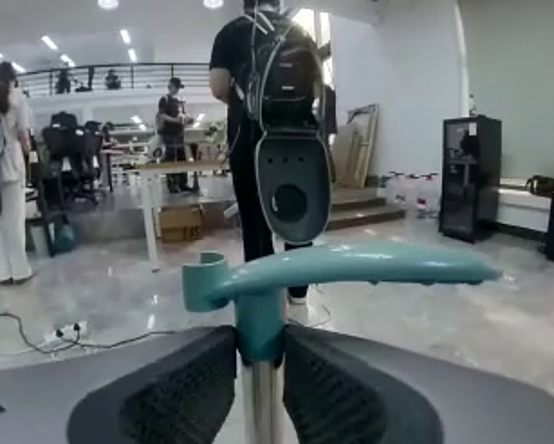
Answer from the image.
Query: Depth reading at pixel (300, 134)? Answer in m.
Result: 1.0
Query: What's the z-distance of pixel (62, 208) from the camera? Answer in m.
Result: 2.4
Query: Is pixel (488, 239) more distant from the camera than 5 m?
Result: No.
Query: what depth is pixel (443, 13) at
Answer in m.
Result: 2.4
Query: Distance of pixel (311, 316) from the lens? Answer in m.
Result: 1.3
Query: What is the depth value of pixel (8, 179)? Answer in m.
Result: 1.3
Query: Please tell me the depth of pixel (450, 4) as seen from the camera. Answer in m.
Result: 2.3
